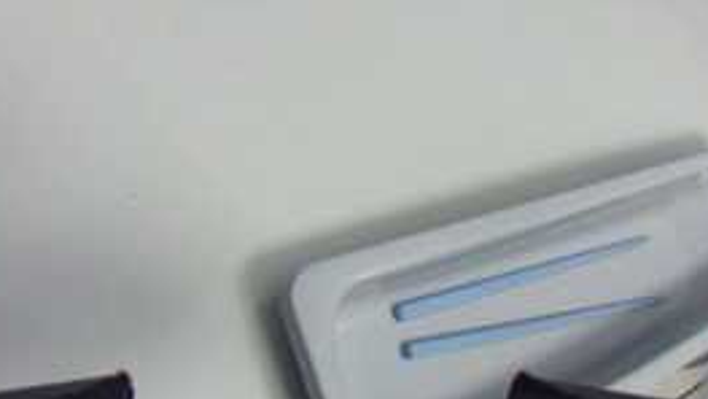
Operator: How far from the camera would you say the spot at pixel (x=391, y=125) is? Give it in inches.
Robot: Close to 11.4 inches.
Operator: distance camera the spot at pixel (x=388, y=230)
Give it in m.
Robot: Its depth is about 0.268 meters.
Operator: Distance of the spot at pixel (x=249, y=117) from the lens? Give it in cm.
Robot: That's 26.3 centimeters.
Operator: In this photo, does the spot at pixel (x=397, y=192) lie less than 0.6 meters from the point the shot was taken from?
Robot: Yep.
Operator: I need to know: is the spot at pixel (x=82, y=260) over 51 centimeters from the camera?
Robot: Nope.
